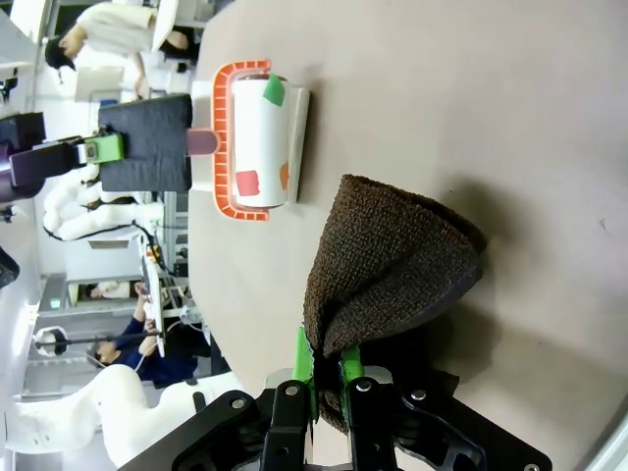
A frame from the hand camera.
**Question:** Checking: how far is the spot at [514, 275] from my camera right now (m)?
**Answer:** It's roughly 0.157 m from the lens.

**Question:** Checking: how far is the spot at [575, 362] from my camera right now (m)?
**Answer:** It's roughly 0.126 m from the lens.

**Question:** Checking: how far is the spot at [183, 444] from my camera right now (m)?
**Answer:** It's roughly 0.080 m from the lens.

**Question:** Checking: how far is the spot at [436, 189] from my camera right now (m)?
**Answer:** It's roughly 0.198 m from the lens.

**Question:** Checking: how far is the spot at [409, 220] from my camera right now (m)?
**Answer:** It's roughly 0.117 m from the lens.

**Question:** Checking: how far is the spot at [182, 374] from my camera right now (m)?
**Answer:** It's roughly 2.275 m from the lens.

